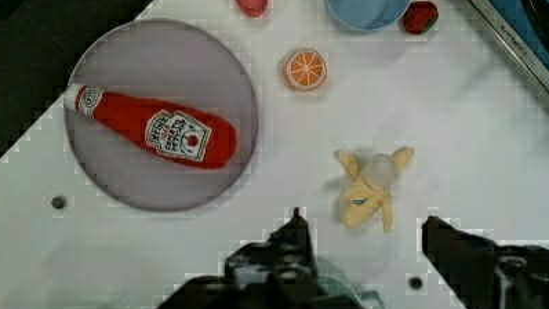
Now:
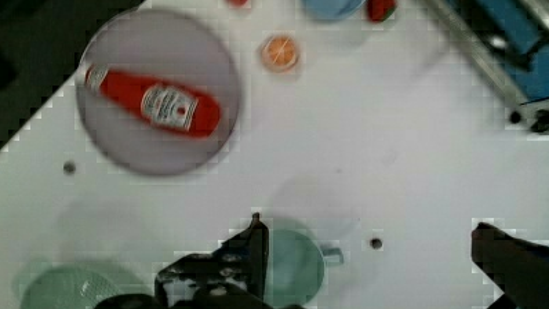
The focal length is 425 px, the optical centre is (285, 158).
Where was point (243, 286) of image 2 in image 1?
on the gripper
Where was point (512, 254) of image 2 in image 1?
on the gripper
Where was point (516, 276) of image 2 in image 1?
on the gripper
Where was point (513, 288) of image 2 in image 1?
on the gripper
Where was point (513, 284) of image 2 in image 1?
on the gripper
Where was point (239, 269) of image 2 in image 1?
on the gripper
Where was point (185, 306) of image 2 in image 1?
on the gripper
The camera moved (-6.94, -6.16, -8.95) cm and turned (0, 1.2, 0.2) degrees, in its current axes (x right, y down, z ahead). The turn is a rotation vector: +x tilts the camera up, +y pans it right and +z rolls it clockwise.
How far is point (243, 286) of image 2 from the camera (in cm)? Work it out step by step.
Same point in image 1: it moves with the camera, so can't triangulate
Estimated depth ≈ 10.8 cm
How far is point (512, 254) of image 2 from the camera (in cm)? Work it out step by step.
Same point in image 1: it moves with the camera, so can't triangulate
Estimated depth ≈ 14.1 cm
